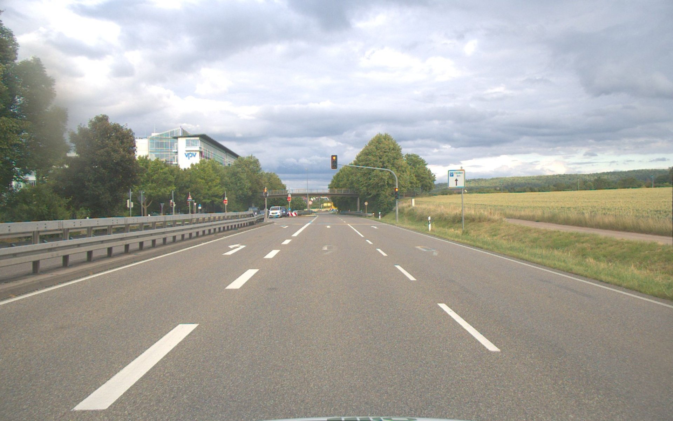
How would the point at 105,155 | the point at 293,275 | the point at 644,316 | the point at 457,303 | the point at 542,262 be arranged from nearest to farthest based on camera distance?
the point at 644,316
the point at 457,303
the point at 293,275
the point at 542,262
the point at 105,155

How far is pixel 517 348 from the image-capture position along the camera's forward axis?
20.3ft

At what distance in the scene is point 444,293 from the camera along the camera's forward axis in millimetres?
9997

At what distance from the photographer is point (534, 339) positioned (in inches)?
263

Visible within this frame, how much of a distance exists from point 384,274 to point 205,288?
4.09 m

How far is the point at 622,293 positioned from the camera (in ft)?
33.4

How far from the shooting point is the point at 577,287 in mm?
10989

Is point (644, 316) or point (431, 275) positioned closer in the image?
point (644, 316)

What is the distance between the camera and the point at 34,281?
10405 mm

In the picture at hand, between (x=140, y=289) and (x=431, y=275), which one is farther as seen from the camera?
(x=431, y=275)

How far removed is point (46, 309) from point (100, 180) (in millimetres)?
40176

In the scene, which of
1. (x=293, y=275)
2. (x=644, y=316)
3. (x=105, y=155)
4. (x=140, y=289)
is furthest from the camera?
(x=105, y=155)

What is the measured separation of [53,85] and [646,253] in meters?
30.6

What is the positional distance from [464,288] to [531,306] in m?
1.99

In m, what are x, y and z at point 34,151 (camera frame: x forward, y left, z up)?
(30.96, 16.85, 2.91)

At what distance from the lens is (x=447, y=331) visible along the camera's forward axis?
6969mm

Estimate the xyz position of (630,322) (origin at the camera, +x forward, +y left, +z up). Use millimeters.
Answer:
(7573, -3863, -1471)

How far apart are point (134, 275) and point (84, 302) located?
3718 millimetres

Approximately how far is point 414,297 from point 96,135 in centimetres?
4274

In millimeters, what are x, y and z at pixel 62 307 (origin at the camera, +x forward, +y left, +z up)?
(8517, 4212, -1432)

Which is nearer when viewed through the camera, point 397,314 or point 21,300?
point 397,314

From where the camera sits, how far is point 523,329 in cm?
702

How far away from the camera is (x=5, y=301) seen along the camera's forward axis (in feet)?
29.5
